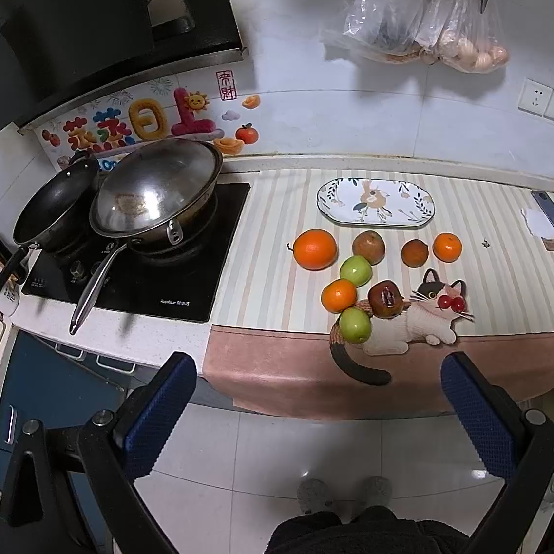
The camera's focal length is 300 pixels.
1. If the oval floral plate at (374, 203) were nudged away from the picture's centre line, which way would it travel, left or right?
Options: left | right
right
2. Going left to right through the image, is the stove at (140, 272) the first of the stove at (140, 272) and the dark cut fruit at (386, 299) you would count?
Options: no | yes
yes
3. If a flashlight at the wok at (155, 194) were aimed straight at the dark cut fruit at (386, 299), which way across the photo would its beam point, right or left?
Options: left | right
right
